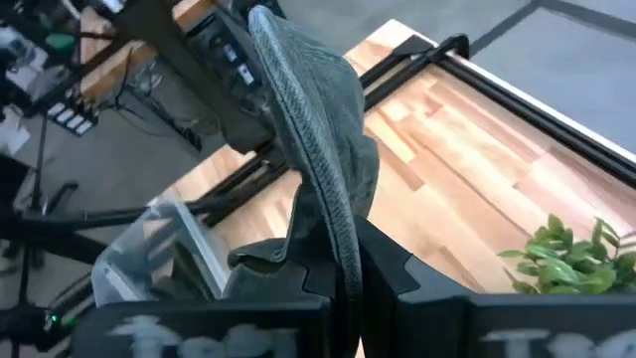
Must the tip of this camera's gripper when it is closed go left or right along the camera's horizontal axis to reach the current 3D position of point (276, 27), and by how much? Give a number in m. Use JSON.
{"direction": "left", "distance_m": 0.021}

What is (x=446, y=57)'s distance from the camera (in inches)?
24.60

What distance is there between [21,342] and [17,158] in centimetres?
345.5

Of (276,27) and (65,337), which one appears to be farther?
(65,337)

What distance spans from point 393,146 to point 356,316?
0.536 meters

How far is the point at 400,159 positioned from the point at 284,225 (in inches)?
9.53

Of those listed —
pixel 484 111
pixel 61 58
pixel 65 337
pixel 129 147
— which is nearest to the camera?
pixel 484 111

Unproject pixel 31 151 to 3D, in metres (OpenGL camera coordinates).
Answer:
(-2.834, 0.259, -3.175)

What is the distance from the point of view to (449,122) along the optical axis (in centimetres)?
56.8

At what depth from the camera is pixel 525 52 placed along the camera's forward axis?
158.6cm

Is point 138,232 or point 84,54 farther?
point 84,54

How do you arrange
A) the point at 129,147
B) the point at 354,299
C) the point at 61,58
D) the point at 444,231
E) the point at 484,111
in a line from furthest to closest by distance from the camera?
the point at 129,147
the point at 61,58
the point at 484,111
the point at 444,231
the point at 354,299

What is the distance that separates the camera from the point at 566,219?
0.426 m

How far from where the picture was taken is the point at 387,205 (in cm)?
54.1

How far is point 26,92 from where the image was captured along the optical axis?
1.403 meters

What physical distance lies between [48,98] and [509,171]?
5.760 feet

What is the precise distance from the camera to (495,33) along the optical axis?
1.722m

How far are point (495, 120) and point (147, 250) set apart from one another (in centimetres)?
67.2

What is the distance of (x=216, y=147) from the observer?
6.049 feet

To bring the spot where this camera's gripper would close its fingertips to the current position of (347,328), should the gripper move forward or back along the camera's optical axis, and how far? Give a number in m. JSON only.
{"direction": "back", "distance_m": 0.032}

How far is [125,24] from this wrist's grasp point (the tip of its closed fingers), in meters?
0.422

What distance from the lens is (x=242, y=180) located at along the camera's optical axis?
0.685 meters

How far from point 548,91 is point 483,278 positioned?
1.388 metres

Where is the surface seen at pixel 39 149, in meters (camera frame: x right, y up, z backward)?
(-2.741, 0.277, -3.159)

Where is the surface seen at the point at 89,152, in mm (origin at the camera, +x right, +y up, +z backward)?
(-1935, 214, -2733)

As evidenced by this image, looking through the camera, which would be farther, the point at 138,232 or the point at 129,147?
the point at 129,147

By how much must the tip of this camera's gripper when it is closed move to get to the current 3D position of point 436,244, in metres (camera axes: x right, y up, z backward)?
(0.167, -0.080, -0.369)
